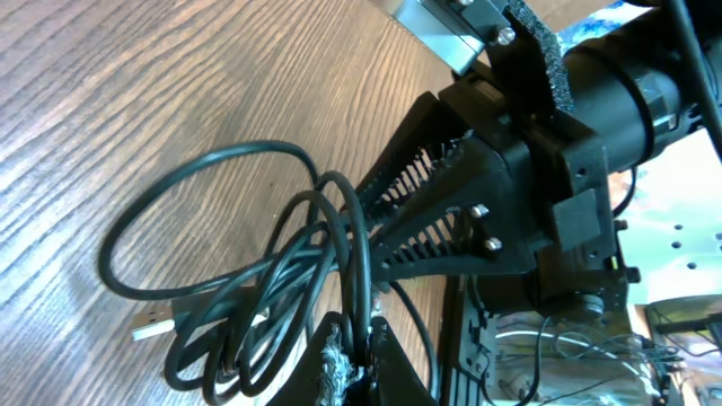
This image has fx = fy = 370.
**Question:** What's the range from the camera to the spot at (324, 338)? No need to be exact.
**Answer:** Roughly 8 cm from the viewpoint.

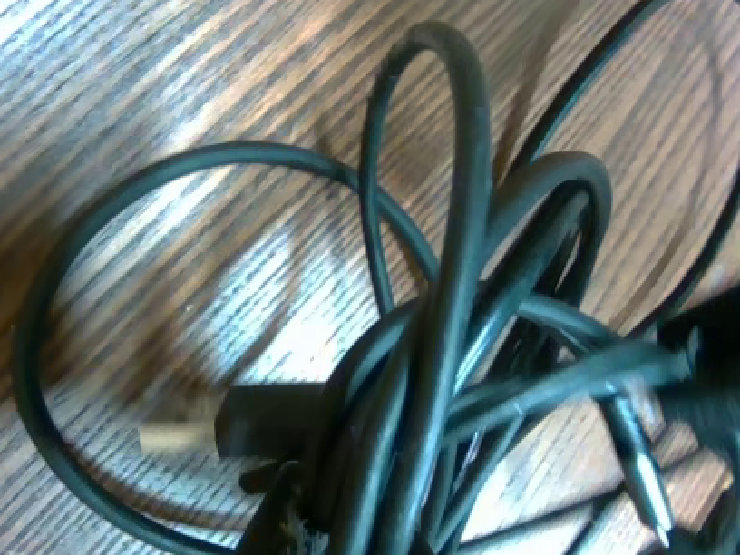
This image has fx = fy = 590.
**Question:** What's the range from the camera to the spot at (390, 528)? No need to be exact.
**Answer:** Roughly 7 cm from the viewpoint.

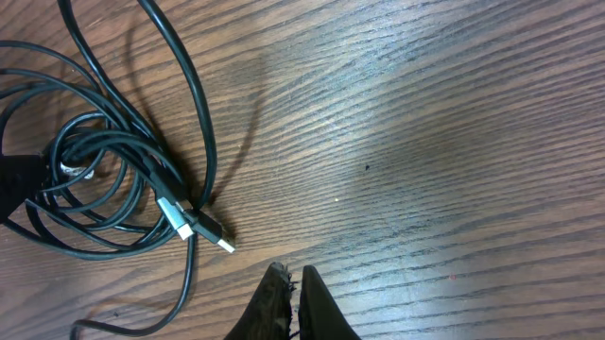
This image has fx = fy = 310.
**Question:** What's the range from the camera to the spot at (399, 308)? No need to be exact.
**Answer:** Roughly 18 cm from the viewpoint.

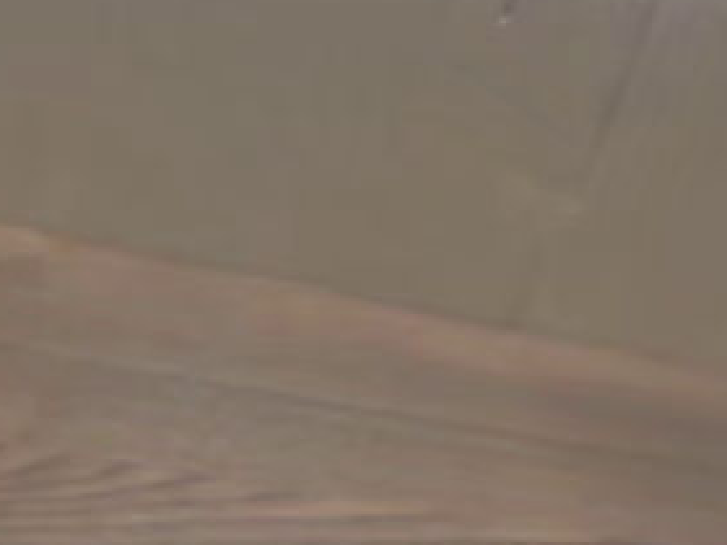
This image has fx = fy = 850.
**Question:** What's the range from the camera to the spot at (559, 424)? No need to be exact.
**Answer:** Roughly 57 cm from the viewpoint.

